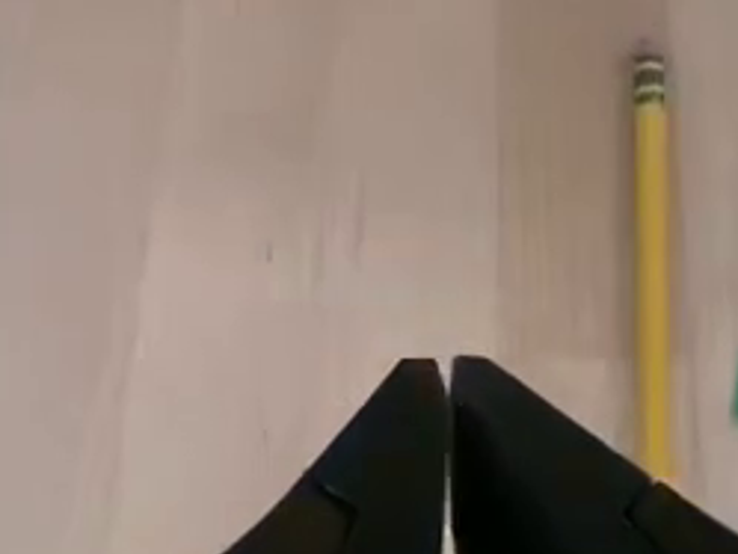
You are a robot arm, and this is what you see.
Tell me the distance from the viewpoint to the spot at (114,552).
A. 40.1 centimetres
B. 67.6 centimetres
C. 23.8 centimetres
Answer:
C.
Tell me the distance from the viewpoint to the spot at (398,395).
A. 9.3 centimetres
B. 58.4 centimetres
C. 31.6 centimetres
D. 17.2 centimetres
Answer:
A.
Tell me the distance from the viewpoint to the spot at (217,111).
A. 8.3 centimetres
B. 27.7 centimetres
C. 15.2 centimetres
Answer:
B.
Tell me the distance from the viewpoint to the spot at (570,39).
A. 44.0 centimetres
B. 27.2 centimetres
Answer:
B.
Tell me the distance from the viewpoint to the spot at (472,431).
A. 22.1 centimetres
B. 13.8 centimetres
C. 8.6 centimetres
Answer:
C.
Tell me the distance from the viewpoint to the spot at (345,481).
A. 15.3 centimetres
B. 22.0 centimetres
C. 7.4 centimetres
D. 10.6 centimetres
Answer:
C.
